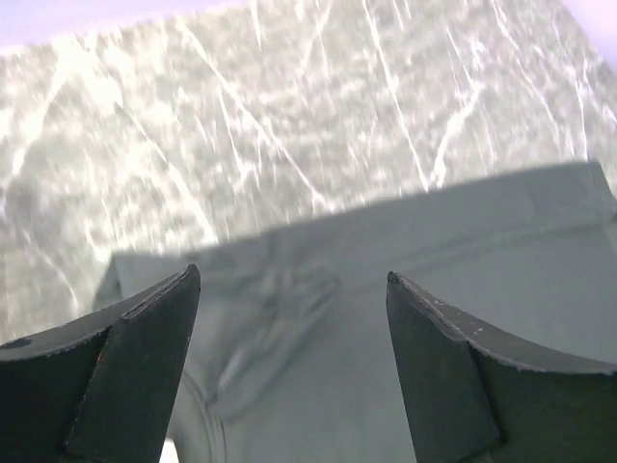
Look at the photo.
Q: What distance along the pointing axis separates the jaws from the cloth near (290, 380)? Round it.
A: 3 centimeters.
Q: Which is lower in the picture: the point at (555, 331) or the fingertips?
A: The point at (555, 331).
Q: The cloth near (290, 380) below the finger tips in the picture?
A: Yes.
